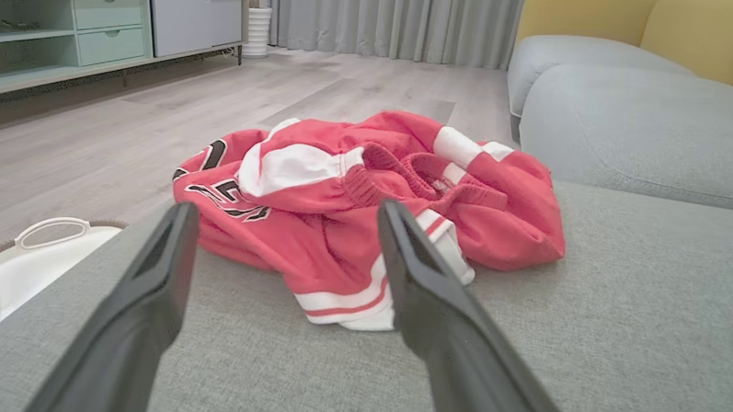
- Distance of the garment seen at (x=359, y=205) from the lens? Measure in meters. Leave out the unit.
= 0.26
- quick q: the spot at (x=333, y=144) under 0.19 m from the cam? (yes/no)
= No.
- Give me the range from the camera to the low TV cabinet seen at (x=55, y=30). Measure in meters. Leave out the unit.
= 1.60
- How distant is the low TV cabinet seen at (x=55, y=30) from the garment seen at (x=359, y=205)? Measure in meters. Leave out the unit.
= 1.96
